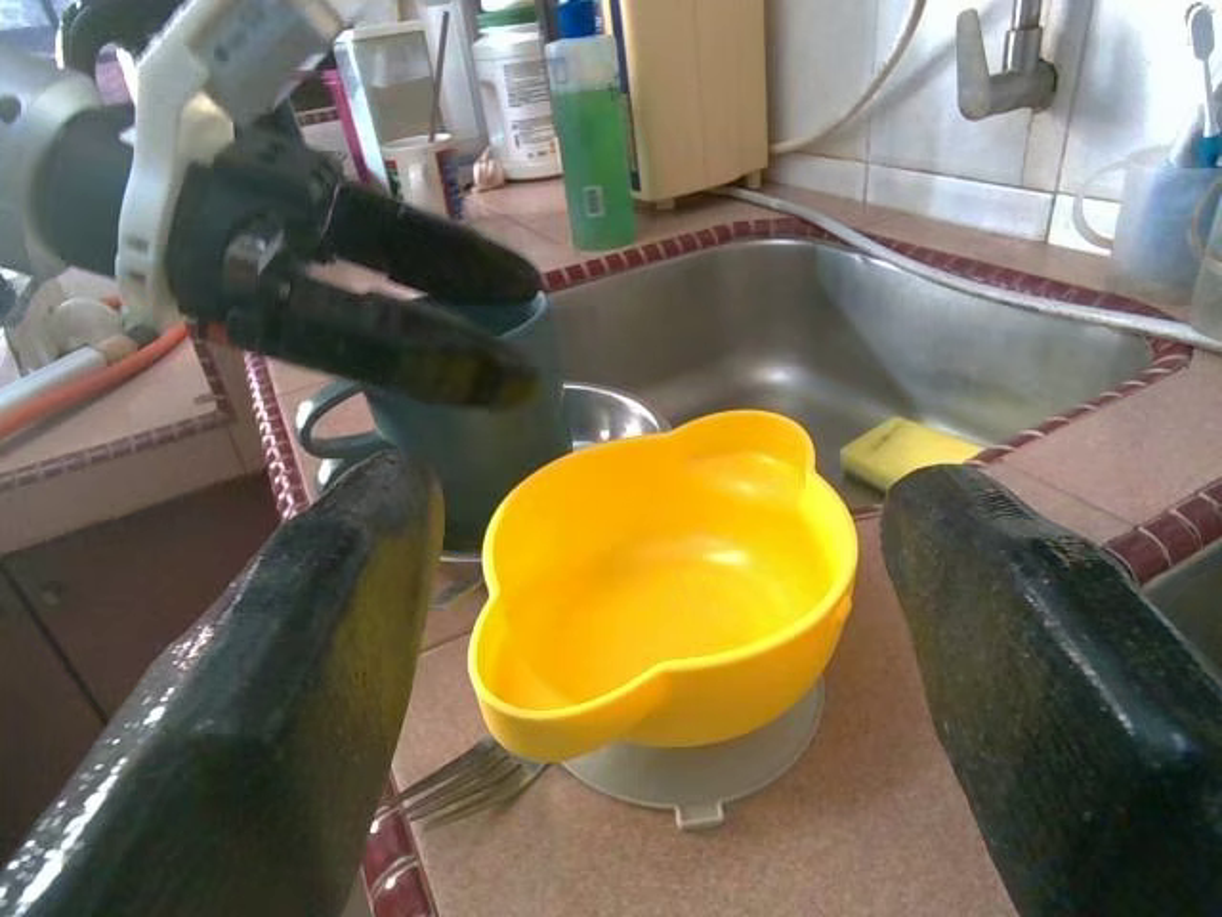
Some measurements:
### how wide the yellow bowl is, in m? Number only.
0.108

